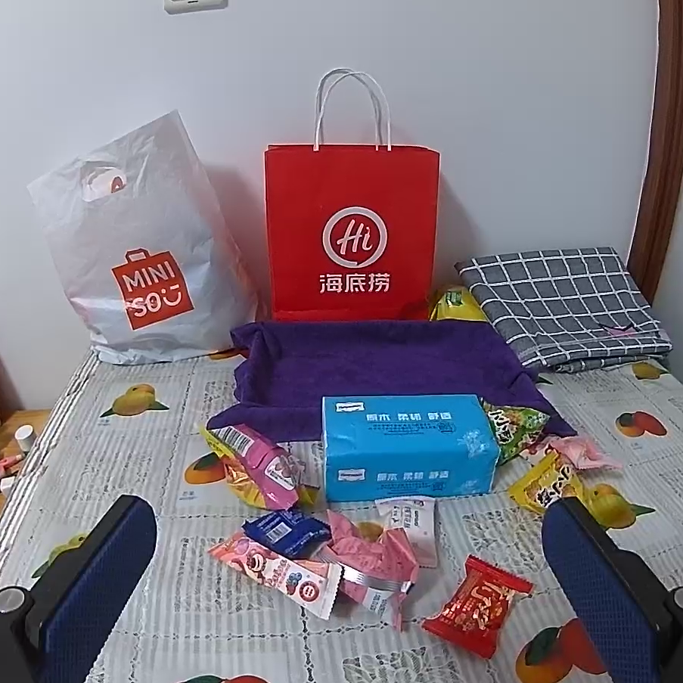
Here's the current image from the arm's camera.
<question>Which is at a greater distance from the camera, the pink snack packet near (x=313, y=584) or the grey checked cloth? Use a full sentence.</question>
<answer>Ranking the pink snack packet near (x=313, y=584) and the grey checked cloth by depth, the farther comes out as the grey checked cloth.</answer>
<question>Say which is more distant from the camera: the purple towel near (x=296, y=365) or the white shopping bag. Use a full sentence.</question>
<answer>Between the purple towel near (x=296, y=365) and the white shopping bag, the greater distance from the camera belongs to the purple towel.</answer>
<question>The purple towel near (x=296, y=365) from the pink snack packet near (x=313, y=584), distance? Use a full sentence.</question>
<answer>As the crow flies, the purple towel near (x=296, y=365) to the pink snack packet near (x=313, y=584) is 0.344 m.</answer>
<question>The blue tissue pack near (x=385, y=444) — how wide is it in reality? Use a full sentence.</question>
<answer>Edge to edge, the blue tissue pack near (x=385, y=444) spans 0.093 m.</answer>
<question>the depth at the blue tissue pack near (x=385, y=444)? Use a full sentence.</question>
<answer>The blue tissue pack near (x=385, y=444) sits 0.387 m from the camera.</answer>
